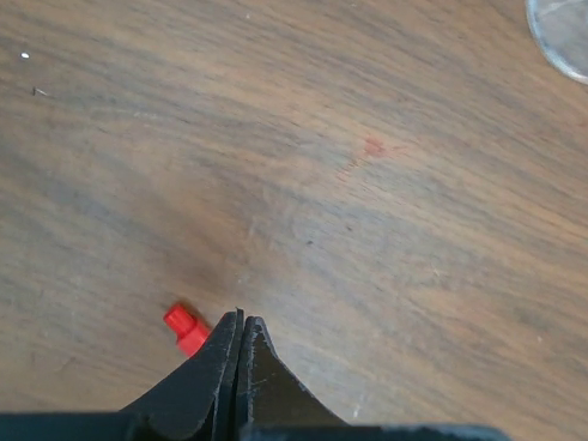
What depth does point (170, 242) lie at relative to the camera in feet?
0.619

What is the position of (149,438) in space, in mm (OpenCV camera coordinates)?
(-12, 18, 37)

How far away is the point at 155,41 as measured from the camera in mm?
179

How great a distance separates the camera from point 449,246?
0.689 feet

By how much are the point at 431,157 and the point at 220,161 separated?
89mm

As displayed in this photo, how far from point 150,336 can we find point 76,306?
0.033m

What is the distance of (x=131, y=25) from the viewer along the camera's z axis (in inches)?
6.95

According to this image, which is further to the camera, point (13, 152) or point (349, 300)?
point (349, 300)

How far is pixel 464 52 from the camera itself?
0.200m

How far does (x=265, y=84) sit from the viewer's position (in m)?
0.188

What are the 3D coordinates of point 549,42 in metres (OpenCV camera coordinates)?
(0.107, -0.074, 0.205)

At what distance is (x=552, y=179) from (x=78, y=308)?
213 mm

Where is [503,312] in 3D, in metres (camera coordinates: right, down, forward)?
(0.097, 0.043, 0.219)

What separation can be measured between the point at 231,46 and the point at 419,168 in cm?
9.2

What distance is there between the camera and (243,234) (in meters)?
0.193

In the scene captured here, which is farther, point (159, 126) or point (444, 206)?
point (444, 206)

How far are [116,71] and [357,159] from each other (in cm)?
10.1

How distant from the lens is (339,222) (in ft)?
0.656

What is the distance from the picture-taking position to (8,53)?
0.170 m

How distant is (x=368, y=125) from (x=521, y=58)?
0.072 m

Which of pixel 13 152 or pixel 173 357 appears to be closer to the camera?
pixel 13 152
